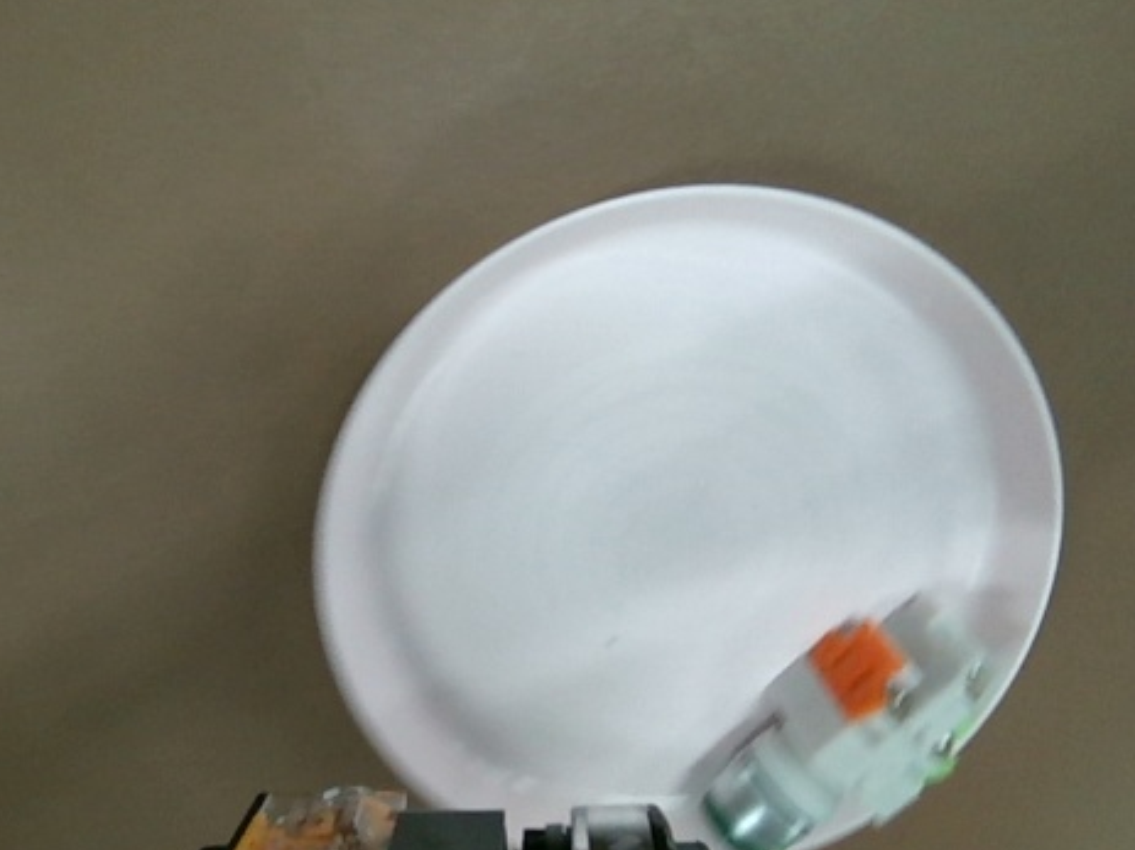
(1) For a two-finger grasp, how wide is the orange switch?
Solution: 0.8 in.
